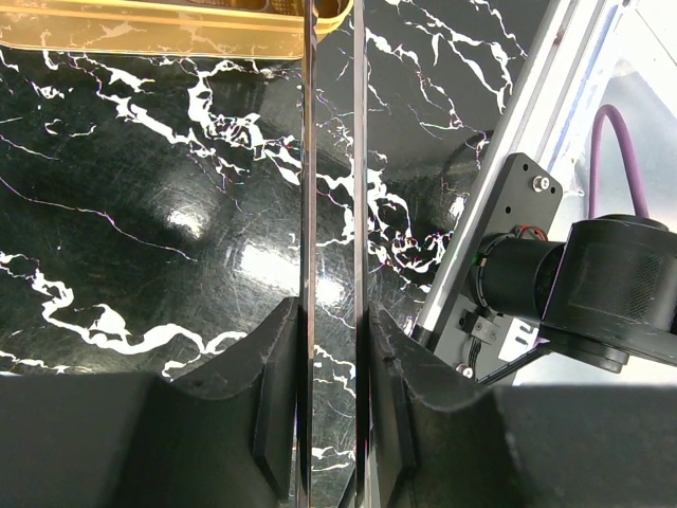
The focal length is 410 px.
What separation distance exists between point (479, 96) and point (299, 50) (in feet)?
0.529

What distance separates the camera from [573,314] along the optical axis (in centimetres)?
23.2

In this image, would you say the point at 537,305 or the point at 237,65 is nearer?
the point at 237,65

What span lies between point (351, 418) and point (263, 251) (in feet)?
0.474

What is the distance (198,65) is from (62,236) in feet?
0.403

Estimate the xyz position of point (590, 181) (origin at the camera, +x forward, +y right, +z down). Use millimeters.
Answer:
(391, 240, -73)

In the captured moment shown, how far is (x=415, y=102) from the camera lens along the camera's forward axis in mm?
305

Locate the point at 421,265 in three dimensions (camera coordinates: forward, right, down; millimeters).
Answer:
(323, 64, 6)

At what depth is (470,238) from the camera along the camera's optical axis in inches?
13.31

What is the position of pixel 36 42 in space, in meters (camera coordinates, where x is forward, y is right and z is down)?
(0.203, -0.151, -0.107)

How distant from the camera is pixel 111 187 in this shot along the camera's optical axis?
0.746 feet

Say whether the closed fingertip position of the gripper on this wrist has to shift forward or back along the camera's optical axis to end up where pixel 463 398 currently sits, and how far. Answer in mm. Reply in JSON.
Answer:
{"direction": "back", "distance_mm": 82}

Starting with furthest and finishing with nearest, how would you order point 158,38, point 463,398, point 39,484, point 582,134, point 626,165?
point 582,134 → point 626,165 → point 158,38 → point 463,398 → point 39,484

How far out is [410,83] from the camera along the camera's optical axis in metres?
0.302

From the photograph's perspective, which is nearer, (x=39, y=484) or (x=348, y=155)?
(x=39, y=484)

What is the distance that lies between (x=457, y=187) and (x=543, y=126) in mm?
111

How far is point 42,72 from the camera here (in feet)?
0.685

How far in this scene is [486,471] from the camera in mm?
43

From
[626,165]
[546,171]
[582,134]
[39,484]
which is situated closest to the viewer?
[39,484]

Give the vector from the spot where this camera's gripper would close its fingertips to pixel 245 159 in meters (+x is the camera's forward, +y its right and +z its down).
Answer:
(0.108, -0.057, -0.081)

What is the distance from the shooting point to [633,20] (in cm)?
39.8

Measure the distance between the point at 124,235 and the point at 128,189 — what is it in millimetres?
26

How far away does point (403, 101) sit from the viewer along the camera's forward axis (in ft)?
0.987

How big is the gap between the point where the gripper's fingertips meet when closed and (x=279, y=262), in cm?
13.1

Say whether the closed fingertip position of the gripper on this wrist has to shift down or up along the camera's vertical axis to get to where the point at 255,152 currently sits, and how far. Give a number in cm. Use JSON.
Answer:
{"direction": "up", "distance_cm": 8.5}

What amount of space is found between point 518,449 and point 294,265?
24.7 centimetres

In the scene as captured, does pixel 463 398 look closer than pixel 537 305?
Yes
